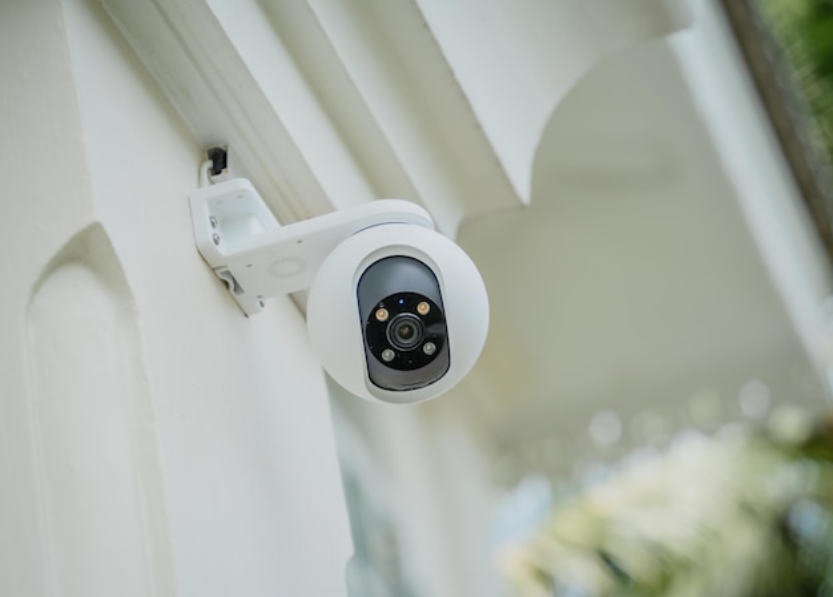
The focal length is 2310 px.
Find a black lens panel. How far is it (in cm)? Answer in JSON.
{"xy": [406, 331], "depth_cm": 118.6}
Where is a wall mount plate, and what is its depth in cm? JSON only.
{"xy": [276, 245], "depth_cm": 128.2}
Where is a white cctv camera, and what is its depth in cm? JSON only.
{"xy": [355, 287], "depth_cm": 119.3}
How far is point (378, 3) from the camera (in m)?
1.414
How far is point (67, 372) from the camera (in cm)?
117.1
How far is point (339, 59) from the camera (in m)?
1.380
